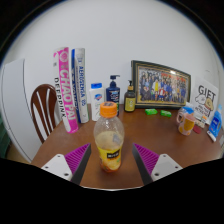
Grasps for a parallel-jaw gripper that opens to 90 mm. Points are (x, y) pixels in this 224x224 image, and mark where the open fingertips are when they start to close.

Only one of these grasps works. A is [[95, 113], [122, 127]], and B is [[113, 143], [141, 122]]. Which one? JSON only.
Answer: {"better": "A", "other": "misses"}

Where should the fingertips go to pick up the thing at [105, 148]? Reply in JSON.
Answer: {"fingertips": [[94, 122], [124, 121]]}

